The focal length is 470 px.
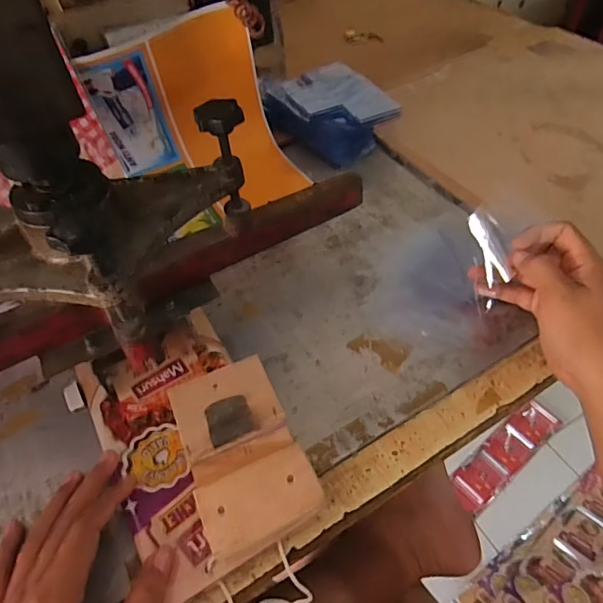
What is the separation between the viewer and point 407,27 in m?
0.884

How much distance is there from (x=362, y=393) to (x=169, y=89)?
1.373ft

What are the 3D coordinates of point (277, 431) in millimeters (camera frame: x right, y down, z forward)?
(-18, 97, 354)

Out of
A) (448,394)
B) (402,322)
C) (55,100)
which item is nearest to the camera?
(55,100)

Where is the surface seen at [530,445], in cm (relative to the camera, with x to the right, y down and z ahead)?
(60.1, 37.7, 124.1)

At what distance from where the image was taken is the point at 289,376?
0.411 metres

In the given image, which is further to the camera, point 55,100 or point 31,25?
point 55,100

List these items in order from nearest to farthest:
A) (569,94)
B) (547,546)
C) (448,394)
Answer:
(448,394)
(569,94)
(547,546)

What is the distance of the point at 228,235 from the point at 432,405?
225 millimetres

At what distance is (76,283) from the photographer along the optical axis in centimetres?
30.6

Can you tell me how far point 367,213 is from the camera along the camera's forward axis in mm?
543

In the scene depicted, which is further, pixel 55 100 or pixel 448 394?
pixel 448 394

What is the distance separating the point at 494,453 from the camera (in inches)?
49.00

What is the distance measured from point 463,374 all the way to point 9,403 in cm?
39.6

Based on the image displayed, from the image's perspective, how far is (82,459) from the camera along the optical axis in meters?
0.374

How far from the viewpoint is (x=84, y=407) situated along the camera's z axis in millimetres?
401

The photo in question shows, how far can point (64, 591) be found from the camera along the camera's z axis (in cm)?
27.8

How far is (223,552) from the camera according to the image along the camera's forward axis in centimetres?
29.3

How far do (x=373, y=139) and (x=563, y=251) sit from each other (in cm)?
30.2

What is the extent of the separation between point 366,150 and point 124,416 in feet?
1.395

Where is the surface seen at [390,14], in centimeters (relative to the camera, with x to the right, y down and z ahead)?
(17.3, -55.8, 91.9)

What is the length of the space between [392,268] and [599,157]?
32.1 cm

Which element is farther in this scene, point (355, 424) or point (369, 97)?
point (369, 97)
